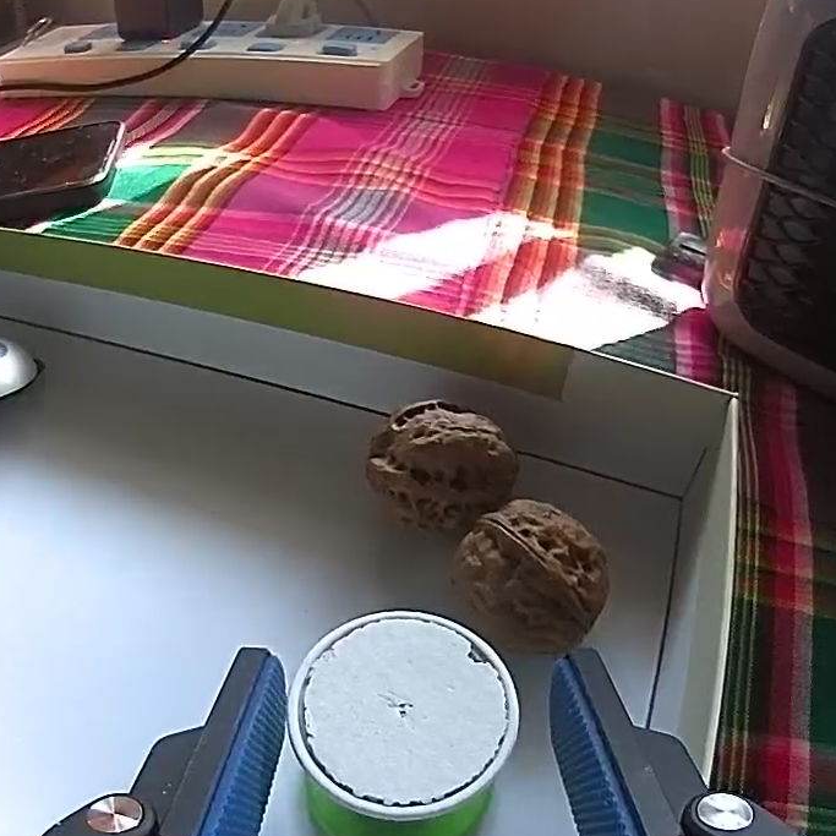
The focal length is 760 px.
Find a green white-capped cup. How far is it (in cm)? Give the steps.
Position in the image: (399, 705)
Endpoints: (291, 689), (496, 777)
Size in pixels = sqrt((496 - 291)^2 + (777 - 689)^2) = 223 px
Physical size: about 3.2 cm
Distance = focal length * physical size / size in pixels = 760 * 3.2 / 223 = 10.9 cm
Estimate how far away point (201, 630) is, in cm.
14.6
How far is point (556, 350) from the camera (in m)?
0.16
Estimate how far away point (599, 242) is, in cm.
25.8
